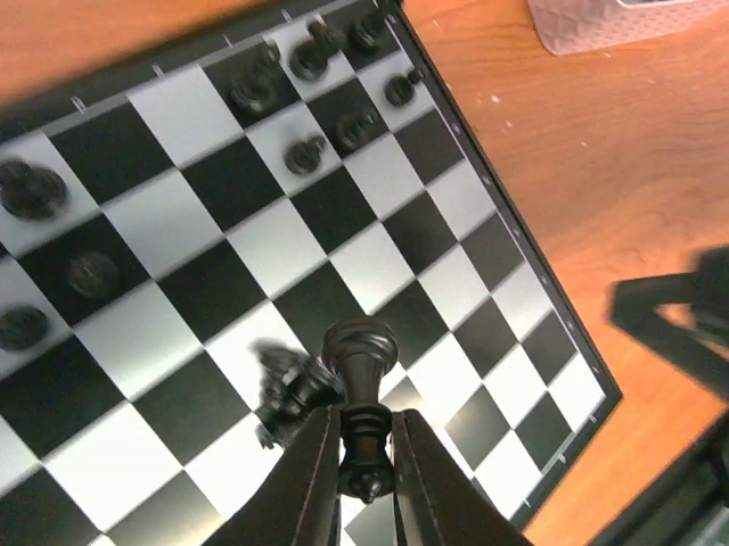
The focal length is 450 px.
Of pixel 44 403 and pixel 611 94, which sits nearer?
pixel 44 403

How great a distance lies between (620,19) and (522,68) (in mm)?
59

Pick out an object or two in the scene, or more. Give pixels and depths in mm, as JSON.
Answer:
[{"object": "board", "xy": [376, 267], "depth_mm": 205}, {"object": "desk", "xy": [592, 171], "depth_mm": 295}]

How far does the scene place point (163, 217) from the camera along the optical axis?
0.557ft

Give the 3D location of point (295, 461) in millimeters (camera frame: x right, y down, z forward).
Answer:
(-10, 28, 67)

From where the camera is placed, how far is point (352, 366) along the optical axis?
0.101 metres

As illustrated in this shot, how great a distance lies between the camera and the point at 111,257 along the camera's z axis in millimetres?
161

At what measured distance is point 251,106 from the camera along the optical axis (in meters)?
0.184

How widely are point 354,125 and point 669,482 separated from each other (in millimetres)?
315

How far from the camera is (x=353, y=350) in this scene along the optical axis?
103 mm

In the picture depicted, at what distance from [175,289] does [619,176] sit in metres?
0.294

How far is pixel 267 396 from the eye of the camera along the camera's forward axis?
0.574 feet

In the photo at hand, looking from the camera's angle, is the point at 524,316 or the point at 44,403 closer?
the point at 44,403

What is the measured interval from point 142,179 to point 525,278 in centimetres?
19.2

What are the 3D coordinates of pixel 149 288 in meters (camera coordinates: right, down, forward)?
(-0.079, 0.005, 0.166)

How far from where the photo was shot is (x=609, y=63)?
12.30 inches

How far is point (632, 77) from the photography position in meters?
0.322

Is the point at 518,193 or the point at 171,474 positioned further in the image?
the point at 518,193
